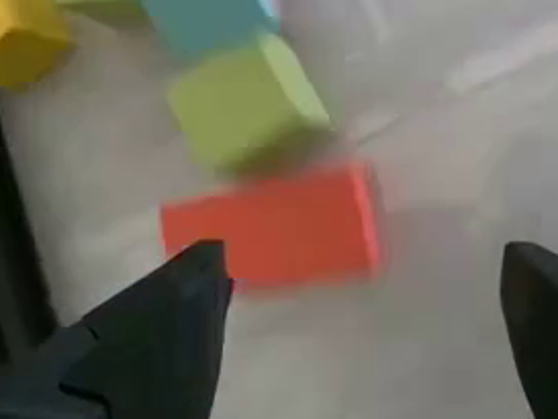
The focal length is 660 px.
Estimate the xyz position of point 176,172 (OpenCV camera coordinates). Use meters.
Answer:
(-0.032, -0.012, 0.210)

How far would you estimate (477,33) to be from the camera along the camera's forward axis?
0.581 feet

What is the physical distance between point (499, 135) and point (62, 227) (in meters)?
0.144

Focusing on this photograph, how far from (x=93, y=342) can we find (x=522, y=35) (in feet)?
0.475

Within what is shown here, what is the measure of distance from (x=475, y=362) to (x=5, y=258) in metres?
0.149

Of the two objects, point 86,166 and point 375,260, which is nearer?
point 375,260

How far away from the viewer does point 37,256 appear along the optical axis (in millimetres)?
229

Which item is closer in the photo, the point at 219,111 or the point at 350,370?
the point at 219,111

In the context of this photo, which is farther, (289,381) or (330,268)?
(289,381)

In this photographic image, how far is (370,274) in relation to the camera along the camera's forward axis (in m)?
0.190

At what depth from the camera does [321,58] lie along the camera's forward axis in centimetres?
19.3

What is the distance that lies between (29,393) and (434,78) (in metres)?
0.146

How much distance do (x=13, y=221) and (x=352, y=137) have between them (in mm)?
119

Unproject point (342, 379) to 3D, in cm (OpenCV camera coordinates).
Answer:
(1.8, 4.8, 19.3)

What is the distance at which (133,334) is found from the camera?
0.243 ft

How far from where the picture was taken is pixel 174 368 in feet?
0.265

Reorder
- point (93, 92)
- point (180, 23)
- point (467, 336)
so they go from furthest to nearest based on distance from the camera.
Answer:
1. point (93, 92)
2. point (467, 336)
3. point (180, 23)

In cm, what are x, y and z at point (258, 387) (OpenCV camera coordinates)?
(-0.6, 5.3, 20.3)

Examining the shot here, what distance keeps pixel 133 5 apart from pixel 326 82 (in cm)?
6.0

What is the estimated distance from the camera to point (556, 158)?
0.171m

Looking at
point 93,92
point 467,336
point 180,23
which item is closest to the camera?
point 180,23

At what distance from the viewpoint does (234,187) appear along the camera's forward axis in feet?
0.667

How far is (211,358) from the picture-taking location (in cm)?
9.7
